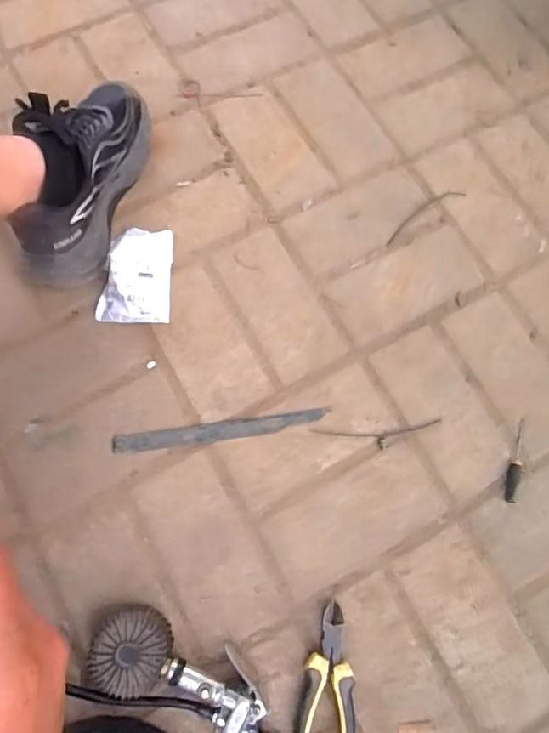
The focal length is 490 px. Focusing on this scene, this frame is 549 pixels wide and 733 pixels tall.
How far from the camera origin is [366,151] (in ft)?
2.131

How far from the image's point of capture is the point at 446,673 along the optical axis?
0.481 metres

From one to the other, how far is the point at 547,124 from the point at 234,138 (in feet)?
1.401

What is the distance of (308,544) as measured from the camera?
51.1 centimetres

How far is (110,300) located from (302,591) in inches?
14.77

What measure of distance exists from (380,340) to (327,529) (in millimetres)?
218

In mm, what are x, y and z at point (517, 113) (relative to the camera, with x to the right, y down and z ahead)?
(333, -347, 679)

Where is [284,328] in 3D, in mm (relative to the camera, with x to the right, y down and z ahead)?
(11, -44, 573)

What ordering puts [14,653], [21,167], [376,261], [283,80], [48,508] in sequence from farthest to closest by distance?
[283,80] → [376,261] → [48,508] → [21,167] → [14,653]

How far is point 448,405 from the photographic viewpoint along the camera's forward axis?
55.5 cm

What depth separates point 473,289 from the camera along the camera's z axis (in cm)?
59.6

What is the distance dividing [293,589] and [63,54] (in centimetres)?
75.5

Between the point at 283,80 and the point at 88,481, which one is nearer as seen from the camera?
the point at 88,481

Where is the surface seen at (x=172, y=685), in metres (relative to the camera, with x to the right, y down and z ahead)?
(-0.095, 0.297, 0.461)

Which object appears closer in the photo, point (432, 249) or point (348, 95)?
point (432, 249)

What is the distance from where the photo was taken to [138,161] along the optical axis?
0.603m

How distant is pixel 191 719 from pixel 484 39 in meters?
0.916

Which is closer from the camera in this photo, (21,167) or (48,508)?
(21,167)

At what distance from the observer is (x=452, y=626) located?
49.4 cm

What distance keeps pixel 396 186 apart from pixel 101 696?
63.9cm

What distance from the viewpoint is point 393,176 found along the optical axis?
0.639 m

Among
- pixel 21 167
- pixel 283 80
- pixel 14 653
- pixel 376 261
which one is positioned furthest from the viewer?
pixel 283 80

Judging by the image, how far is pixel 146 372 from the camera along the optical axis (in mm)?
560
